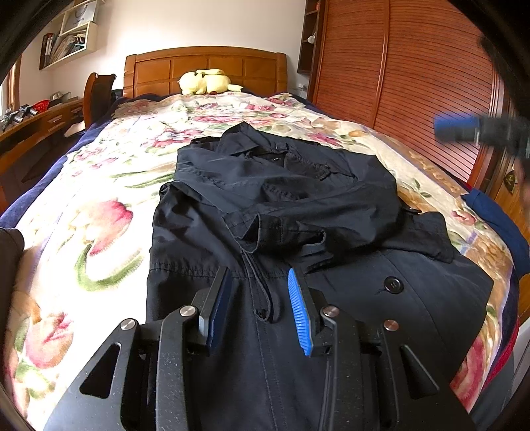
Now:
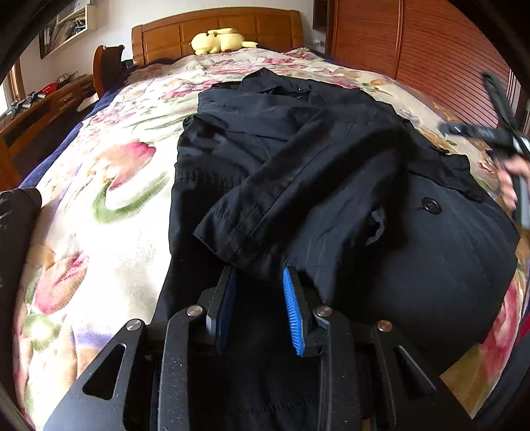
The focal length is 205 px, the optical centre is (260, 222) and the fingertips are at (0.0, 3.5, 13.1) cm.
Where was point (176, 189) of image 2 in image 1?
[150, 280]
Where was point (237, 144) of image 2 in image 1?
[209, 225]
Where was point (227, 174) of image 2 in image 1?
[197, 261]
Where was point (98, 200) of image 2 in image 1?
[79, 264]
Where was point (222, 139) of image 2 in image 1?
[196, 216]
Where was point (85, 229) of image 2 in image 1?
[69, 291]
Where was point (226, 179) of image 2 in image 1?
[196, 267]
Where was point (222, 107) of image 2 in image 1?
[197, 174]
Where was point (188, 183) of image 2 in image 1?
[161, 274]
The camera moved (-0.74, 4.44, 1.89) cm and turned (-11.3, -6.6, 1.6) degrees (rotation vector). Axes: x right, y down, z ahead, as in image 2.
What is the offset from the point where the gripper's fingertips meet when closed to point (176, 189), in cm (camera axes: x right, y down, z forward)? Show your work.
In image 1: (150, 280)
Lens distortion: too large to triangulate
Estimated depth ≈ 14.4 cm
Right of the camera ≈ -6.3 cm
Down from the camera ≈ -2.5 cm
From the fingertips = (right, down, depth) - fingertips = (-6.3, -2.5, 14.4) - (0.0, 3.5, 13.1) = (-6.3, -6.0, 1.3) cm
Would the fingertips close on that exact spot? no
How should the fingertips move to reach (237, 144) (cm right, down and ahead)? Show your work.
In image 1: (209, 225)
Lens distortion: too large to triangulate
Estimated depth ≈ 21.5 cm
Right of the camera ≈ -2.5 cm
Down from the camera ≈ -8.7 cm
From the fingertips = (right, down, depth) - fingertips = (-2.5, -8.7, 21.5) - (0.0, 3.5, 13.1) = (-2.5, -12.2, 8.4) cm
Would the fingertips close on that exact spot? no
